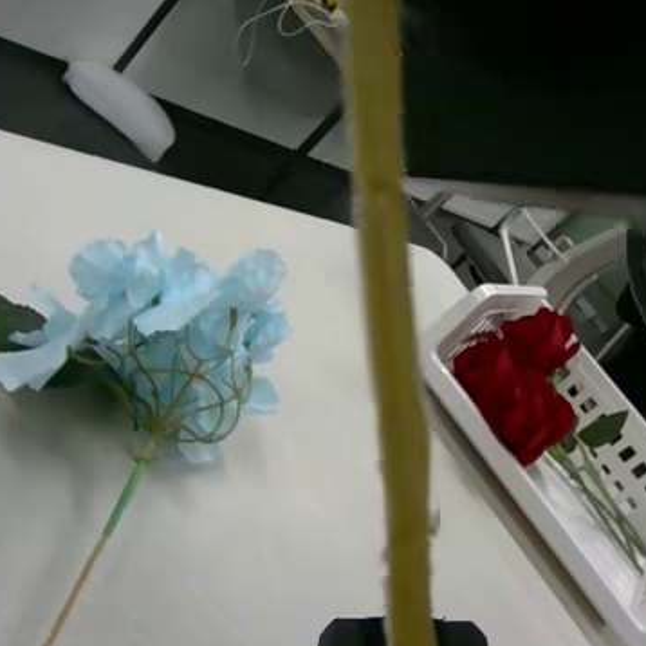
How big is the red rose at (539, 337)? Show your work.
True size ≈ 6.5 cm
Endpoints: (532, 317), (553, 371)
Size in pixels = sqrt((553 - 532)^2 + (371 - 317)^2) = 58 px
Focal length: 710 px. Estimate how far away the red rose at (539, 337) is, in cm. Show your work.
Depth = focal length * true size / size in pixels = 710 * 6.5 / 58 = 79.6 cm
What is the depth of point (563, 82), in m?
0.085
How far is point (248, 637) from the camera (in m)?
0.358
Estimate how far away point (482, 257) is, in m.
2.709
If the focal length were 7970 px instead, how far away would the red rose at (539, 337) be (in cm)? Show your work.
Depth = focal length * true size / size in pixels = 7970 * 6.5 / 58 = 893.2 cm
